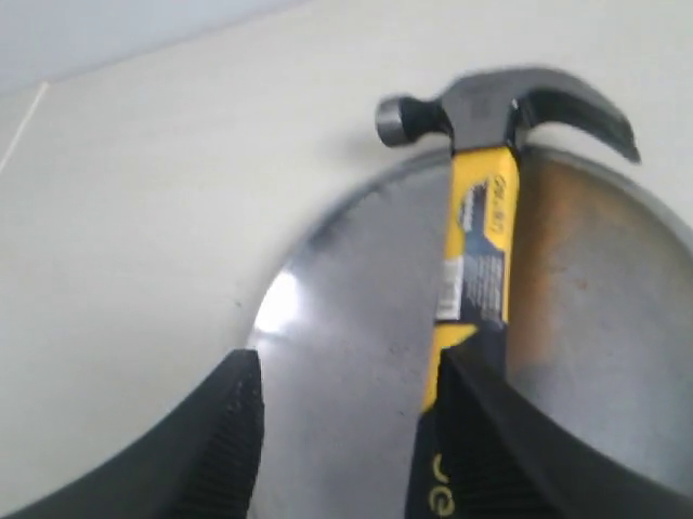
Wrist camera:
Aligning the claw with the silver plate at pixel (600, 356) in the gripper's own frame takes 9 cm right and 3 cm down.
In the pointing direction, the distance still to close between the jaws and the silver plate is 6 cm.
